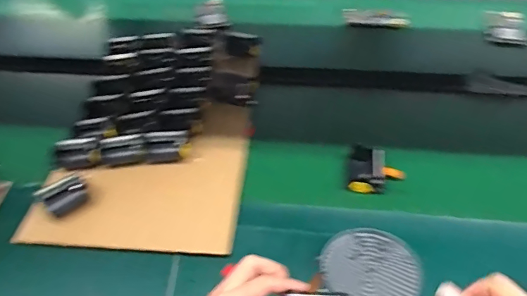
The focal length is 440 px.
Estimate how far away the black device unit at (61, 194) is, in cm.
67.5
